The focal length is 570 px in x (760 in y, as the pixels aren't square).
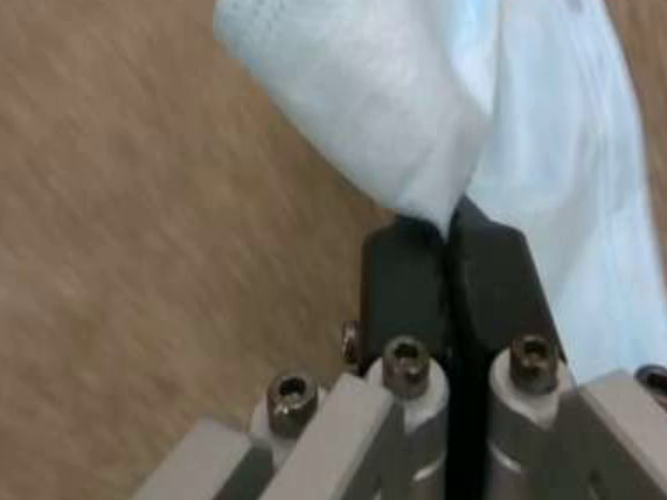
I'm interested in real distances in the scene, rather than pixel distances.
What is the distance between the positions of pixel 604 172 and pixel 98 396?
0.150 metres

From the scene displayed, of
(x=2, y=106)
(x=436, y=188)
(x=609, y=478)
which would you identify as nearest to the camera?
(x=609, y=478)

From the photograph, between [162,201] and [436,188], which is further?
[162,201]

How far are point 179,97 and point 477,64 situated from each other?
12.0 cm

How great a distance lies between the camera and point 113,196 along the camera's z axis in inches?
7.62

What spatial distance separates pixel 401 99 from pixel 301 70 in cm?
2.1

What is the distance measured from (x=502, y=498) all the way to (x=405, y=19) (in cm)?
7.4

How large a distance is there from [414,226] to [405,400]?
0.141 feet

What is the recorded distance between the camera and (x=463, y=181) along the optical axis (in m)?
0.128

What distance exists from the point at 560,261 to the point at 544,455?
68 mm

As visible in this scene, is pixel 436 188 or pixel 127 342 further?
pixel 127 342

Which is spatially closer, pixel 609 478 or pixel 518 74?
pixel 609 478

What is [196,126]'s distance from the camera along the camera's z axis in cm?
20.2

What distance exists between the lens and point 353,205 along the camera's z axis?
17.9cm

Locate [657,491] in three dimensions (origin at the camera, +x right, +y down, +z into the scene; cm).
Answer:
(3.8, 2.1, 6.4)

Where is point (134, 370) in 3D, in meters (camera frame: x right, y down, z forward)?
(-0.055, 0.025, 0.165)

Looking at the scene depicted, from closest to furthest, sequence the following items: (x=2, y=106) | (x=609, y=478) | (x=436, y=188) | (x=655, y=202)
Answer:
(x=609, y=478)
(x=436, y=188)
(x=655, y=202)
(x=2, y=106)

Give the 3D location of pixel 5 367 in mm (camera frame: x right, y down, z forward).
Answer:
(-94, 25, 172)

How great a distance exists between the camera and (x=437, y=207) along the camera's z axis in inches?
4.95

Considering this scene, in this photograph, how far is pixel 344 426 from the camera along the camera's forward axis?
0.254 ft

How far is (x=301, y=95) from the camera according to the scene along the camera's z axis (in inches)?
4.76

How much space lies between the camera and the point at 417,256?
121 millimetres

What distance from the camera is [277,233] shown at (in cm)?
17.9
